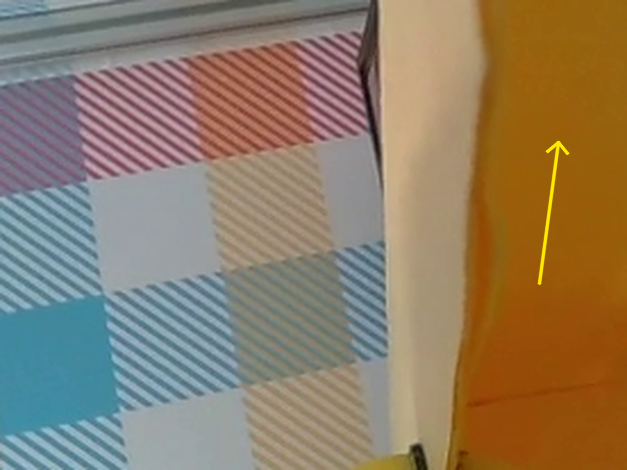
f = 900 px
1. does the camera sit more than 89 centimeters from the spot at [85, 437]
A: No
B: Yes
A
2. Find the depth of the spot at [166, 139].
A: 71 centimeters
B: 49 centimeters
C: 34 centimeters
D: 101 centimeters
A
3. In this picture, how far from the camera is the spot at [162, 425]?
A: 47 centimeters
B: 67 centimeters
B
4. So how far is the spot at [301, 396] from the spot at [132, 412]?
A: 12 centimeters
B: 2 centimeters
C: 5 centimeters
A
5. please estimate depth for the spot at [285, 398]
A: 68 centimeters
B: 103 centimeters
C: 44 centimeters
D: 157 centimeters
A
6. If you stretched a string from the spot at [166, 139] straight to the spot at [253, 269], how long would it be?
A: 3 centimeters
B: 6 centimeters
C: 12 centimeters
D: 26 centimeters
C
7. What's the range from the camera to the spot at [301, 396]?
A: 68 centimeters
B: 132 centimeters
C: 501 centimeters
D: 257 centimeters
A
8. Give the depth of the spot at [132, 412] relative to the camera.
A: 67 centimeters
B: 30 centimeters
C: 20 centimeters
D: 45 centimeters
A
